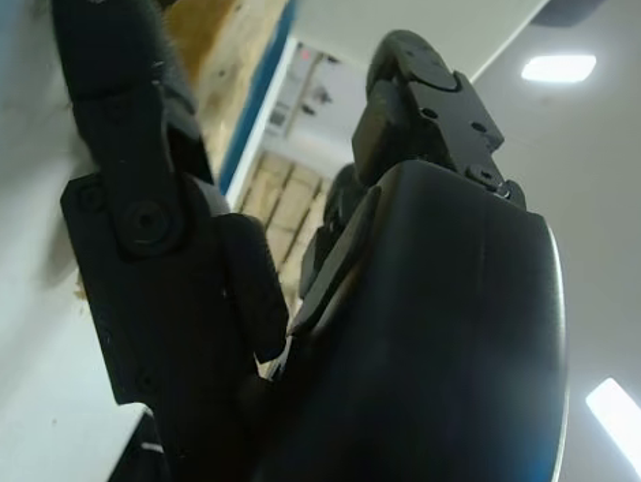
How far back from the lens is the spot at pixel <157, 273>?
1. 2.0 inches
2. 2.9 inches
2.
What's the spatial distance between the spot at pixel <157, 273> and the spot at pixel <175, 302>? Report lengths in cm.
0.6 centimeters
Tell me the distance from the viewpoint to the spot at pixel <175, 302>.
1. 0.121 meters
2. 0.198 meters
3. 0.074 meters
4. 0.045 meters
3.
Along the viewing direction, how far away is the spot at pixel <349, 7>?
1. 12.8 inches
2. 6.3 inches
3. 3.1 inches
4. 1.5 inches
1.
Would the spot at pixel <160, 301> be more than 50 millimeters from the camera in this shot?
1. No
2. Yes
2.
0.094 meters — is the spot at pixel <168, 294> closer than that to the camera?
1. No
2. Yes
2.
